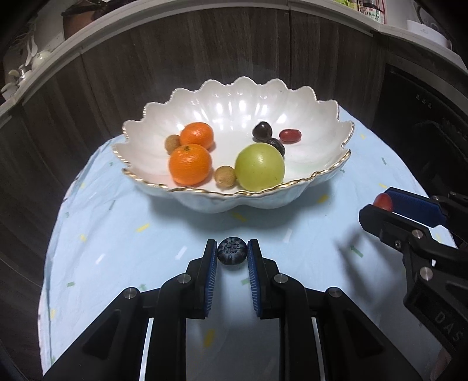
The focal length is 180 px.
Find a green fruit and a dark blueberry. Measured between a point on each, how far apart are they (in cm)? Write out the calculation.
Green fruit: pixel (259, 168), depth ≈ 15.1 cm
Dark blueberry: pixel (231, 251), depth ≈ 11.7 cm
Offset in the image plane ≈ 6.5 cm
Depth offset = 15.1 - 11.7 = 3.4 cm
Total distance = sqrt(offset in the image plane^2 + depth offset^2) = sqrt(6.5^2 + 3.4^2) = 7.3 cm
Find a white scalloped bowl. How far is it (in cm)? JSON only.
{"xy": [233, 109], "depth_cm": 28.8}
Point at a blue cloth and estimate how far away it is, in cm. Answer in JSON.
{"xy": [116, 237], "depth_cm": 16.2}
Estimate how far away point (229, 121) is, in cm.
28.6
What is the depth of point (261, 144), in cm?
15.8
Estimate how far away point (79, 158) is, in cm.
47.8
